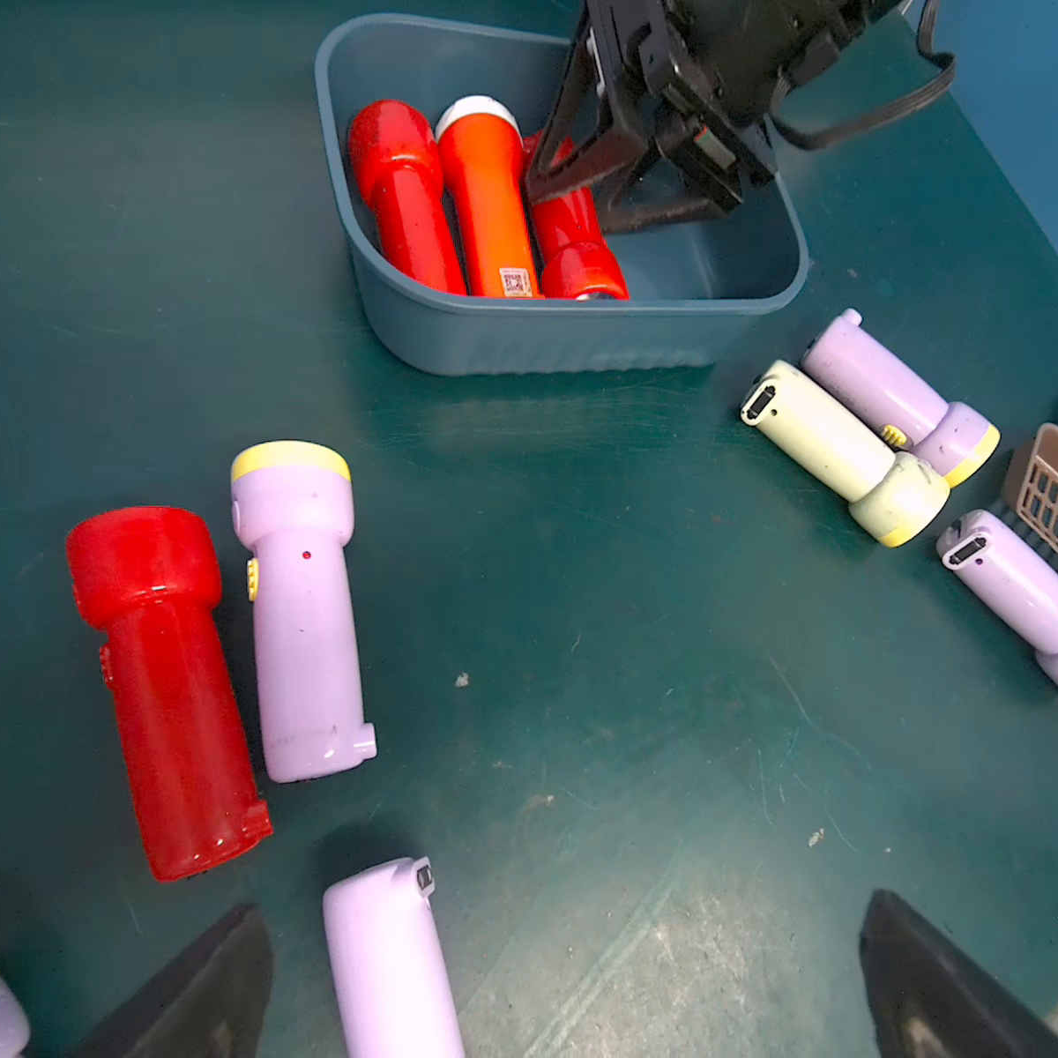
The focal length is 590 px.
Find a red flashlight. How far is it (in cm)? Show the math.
Pixel: (140, 556)
Edges: (127, 508), (224, 861)
Span in the image = √((224 - 127)² + (861 - 508)²) = 366 px
True span ≈ 11.4 cm
Distance = focal length × true span / span in the image = 590 × 11.4 / 366 = 18.4 cm
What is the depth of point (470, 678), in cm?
26.0
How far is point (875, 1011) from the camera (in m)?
0.087
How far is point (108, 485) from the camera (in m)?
0.241
